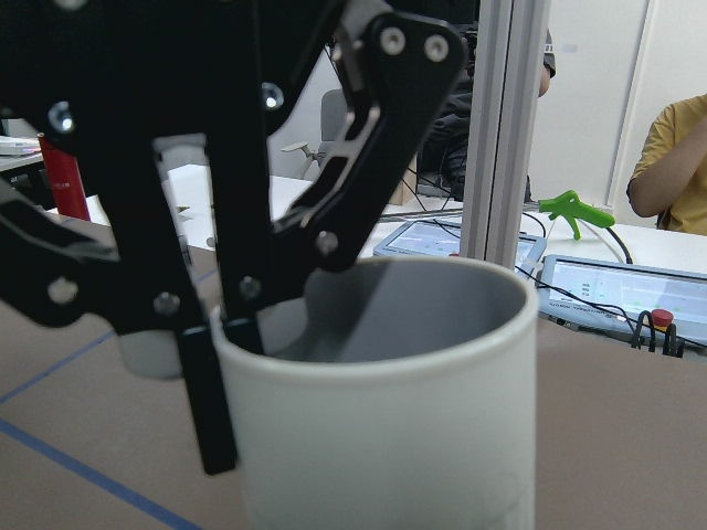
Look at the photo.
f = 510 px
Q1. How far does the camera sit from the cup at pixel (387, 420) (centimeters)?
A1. Maybe 10.8 cm.

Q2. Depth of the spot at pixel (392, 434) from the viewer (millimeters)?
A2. I'd estimate 108 mm.

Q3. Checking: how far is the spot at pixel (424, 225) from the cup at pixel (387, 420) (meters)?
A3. Roughly 1.021 m.

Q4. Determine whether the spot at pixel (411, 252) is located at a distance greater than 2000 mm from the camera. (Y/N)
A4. N

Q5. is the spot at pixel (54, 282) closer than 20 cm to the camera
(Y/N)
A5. Y

